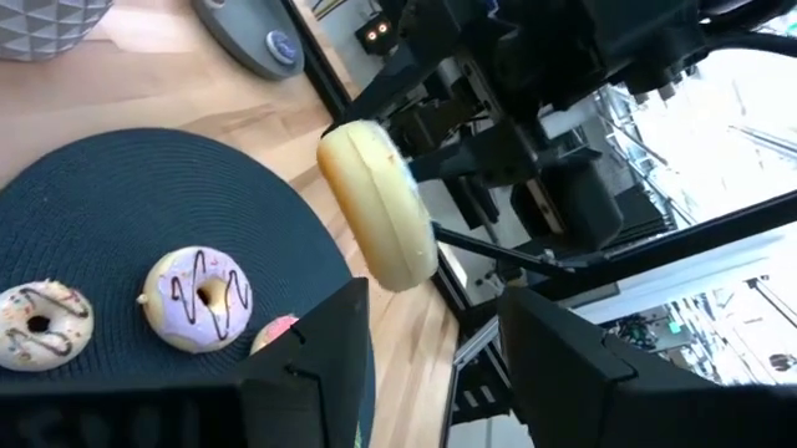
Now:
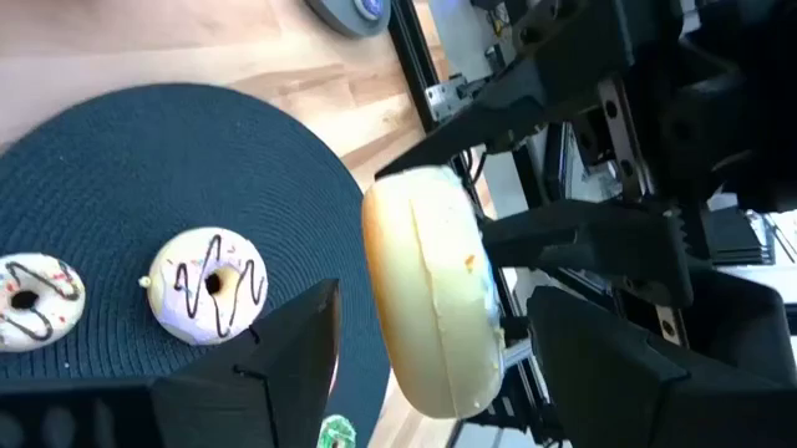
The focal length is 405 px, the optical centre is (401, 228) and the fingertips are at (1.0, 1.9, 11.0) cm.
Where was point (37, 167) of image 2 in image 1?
[26, 209]
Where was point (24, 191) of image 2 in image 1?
[17, 230]
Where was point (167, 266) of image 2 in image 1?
[161, 281]
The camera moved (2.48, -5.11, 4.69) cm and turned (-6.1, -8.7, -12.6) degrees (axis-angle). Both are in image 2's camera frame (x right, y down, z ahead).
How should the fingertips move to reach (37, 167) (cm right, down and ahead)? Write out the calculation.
Same point in image 1: (26, 209)
Lens distortion: small
Corrected for the turn = (26, 209) rotated by (6.1, 8.7, 12.6) degrees = (136, 103)
Shift in x = 136 - 37 = 99 px
Pixels from centre = 136 - 401 = -265 px
Depth = (focal length * move right - pixels from centre * move ahead) / shift = (405 * 2.48 - (-265) * 4.69) / 99 = (1004.4 - (-1242.85)) / 99 = 2247.25 / 99 = 22.7 cm
Right of the camera ~ -20.7 cm
Down from the camera ~ -3.4 cm
From the fingertips = (right, down, depth) - fingertips = (-20.7, -3.4, 22.7) - (1.0, 1.9, 11.0) = (-21.7, -5.3, 11.7) cm
Is that point where the fingertips would close? no
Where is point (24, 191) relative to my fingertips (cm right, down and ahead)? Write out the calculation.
Same point in image 1: (17, 230)
Lens distortion: small
Corrected for the turn = (17, 230) rotated by (6.1, 8.7, 12.6) degrees = (127, 120)
Shift in x = 127 - 24 = 103 px
Pixels from centre = 127 - 401 = -274 px
Depth = (focal length * move right - pixels from centre * move ahead) / shift = (405 * 2.48 - (-274) * 4.69) / 103 = (1004.4 - (-1285.06)) / 103 = 2289.46 / 103 = 22.2 cm
Right of the camera ~ -21.0 cm
Down from the camera ~ -2.1 cm
From the fingertips = (right, down, depth) - fingertips = (-21.0, -2.1, 22.2) - (1.0, 1.9, 11.0) = (-22.0, -4.0, 11.2) cm
Is that point where the fingertips would close? no
